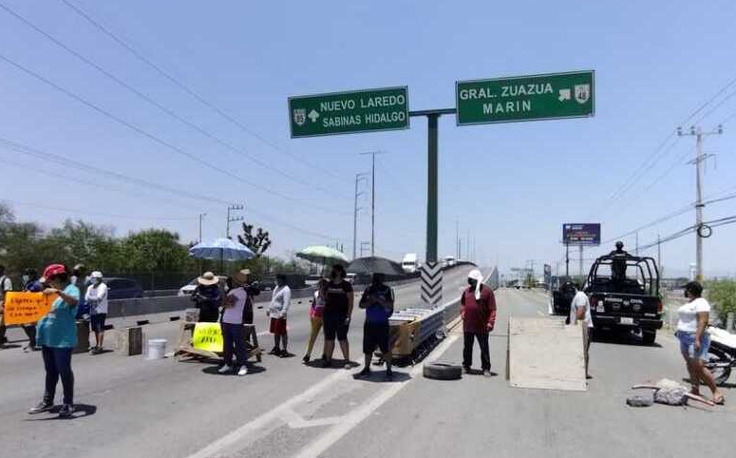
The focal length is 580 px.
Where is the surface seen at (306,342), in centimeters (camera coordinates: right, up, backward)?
(-164, -302, -1527)

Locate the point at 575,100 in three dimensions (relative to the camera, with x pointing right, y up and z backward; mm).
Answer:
(5766, 3556, -16037)

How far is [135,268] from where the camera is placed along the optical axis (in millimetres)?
68070

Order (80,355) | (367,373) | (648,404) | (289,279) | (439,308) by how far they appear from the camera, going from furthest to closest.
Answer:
1. (289,279)
2. (439,308)
3. (80,355)
4. (367,373)
5. (648,404)

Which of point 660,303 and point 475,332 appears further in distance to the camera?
point 660,303

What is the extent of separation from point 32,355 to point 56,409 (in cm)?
555

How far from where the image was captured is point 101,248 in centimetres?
6771

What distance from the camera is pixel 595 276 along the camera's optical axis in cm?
1920

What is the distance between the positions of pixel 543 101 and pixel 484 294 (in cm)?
790

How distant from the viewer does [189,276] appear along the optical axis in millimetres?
33591

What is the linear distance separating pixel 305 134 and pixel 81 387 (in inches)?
438

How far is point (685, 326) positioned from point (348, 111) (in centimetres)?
1168

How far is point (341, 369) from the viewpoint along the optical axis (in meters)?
10.9

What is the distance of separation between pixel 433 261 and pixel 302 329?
4829 mm

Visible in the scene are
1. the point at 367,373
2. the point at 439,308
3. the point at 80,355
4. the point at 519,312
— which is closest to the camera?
the point at 367,373

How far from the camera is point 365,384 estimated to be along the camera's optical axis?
374 inches

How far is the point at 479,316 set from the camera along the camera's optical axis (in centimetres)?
1061

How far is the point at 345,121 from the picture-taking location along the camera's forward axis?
17.9 m

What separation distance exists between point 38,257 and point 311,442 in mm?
59328

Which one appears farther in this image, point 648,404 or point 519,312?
point 519,312

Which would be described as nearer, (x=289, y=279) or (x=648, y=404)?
(x=648, y=404)

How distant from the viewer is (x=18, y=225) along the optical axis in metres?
60.1

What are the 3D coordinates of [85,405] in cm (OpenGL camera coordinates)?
(-376, -235, -767)
